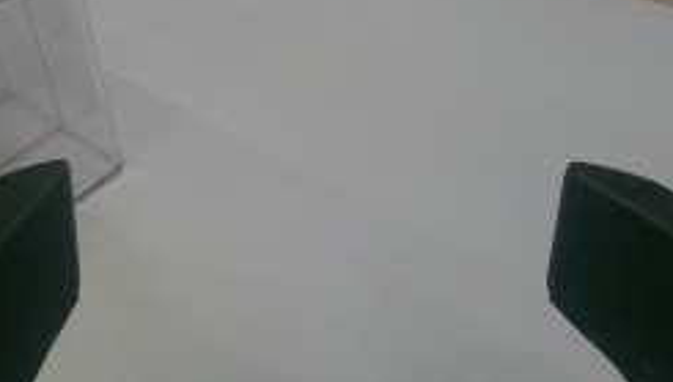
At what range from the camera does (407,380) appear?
180 millimetres

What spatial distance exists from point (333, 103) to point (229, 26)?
0.293 ft

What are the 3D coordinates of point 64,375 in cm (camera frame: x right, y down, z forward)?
(-8.1, 5.5, 17.0)

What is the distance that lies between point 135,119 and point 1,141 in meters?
0.084

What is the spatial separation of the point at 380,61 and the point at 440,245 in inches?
4.74

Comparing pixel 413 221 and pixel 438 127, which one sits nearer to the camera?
pixel 413 221

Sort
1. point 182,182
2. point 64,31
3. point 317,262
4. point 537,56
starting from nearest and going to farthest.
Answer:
point 64,31, point 317,262, point 182,182, point 537,56

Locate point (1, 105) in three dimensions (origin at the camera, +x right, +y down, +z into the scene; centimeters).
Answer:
(-10.5, -2.6, 17.3)

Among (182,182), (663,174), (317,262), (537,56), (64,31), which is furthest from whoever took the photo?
(537,56)

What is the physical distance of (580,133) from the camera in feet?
0.887

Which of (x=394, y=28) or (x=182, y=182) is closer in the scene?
(x=182, y=182)

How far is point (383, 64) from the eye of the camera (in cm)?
30.2

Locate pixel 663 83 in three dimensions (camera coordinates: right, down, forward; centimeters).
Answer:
(15.2, -5.1, 30.2)

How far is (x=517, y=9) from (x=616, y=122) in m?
0.105

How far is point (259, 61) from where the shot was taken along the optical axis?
11.74 inches

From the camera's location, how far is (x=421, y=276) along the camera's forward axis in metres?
0.209

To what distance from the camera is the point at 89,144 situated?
0.212 m

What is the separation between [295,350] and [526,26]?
0.237 meters

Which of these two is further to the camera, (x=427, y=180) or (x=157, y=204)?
(x=427, y=180)

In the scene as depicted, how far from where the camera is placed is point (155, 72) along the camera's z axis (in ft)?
0.940

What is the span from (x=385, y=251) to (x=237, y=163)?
0.071 meters

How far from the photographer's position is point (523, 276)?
212 millimetres

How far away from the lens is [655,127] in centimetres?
27.7
